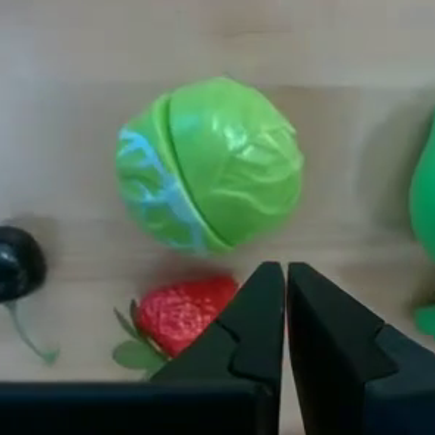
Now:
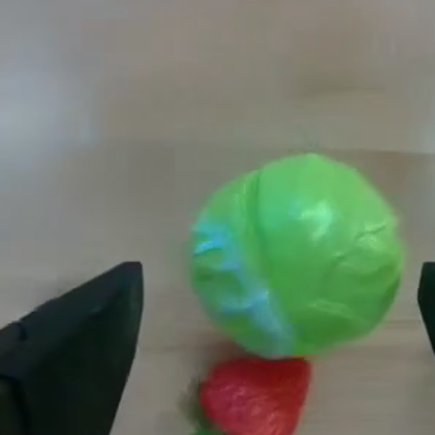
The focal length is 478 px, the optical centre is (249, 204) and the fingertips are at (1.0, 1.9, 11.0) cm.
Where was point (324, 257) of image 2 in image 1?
[224, 152]
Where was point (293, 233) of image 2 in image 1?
[197, 134]
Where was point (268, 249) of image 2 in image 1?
[176, 148]
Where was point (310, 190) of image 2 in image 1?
[213, 101]
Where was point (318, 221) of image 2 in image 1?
[218, 123]
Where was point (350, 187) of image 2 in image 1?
[248, 100]
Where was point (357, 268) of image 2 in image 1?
[253, 160]
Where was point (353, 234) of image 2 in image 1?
[250, 133]
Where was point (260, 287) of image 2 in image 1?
[172, 178]
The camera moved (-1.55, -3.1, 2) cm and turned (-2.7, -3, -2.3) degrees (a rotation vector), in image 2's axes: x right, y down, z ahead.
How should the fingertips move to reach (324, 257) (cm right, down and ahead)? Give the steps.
Match in image 1: (224, 152)
Lens distortion: small
Without the rotation = (224, 152) rotated by (2.7, 3, 2.3) degrees = (252, 129)
Shift in y = 129 − 257 = -128 px
Pixels from centre = 129 − 204 = -75 px
Depth = (focal length × move down − pixels from centre × move ahead) ÷ shift = (478 × (-3.1) − (-75) × 2) ÷ (-128) = (-1481.8 − (-150)) ÷ (-128) = -1331.8 ÷ (-128) = 10.4 cm
Right of the camera = (x − centre x) × depth ÷ focal length = (324 − 249) × 10.4 ÷ 478 = 1.6 cm
Down from the camera = (y − centre y) × depth ÷ focal length = (257 − 204) × 10.4 ÷ 478 = 1.2 cm
From the fingertips = (right, down, depth) − fingertips = (1.6, 1.2, 10.4) − (1.0, 1.9, 11.0) = (0.6, -0.7, -0.6) cm
Is that point where the fingertips would close? yes
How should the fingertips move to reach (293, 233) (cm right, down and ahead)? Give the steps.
Match in image 1: (197, 134)
Lens distortion: small
Without the rotation = (197, 134) rotated by (2.7, 3, 2.3) degrees = (225, 110)
Shift in y = 110 − 233 = -123 px
Pixels from centre = 110 − 204 = -94 px
Depth = (focal length × move down − pixels from centre × move ahead) ÷ shift = (478 × (-3.1) − (-94) × 2) ÷ (-123) = (-1481.8 − (-188)) ÷ (-123) = -1293.8 ÷ (-123) = 10.5 cm
Right of the camera = (x − centre x) × depth ÷ focal length = (293 − 249) × 10.5 ÷ 478 = 1.0 cm
Down from the camera = (y − centre y) × depth ÷ focal length = (233 − 204) × 10.5 ÷ 478 = 0.6 cm
From the fingertips = (right, down, depth) − fingertips = (1.0, 0.6, 10.5) − (1.0, 1.9, 11.0) = (0.0, -1.3, -0.5) cm
Is that point where the fingertips would close? maybe
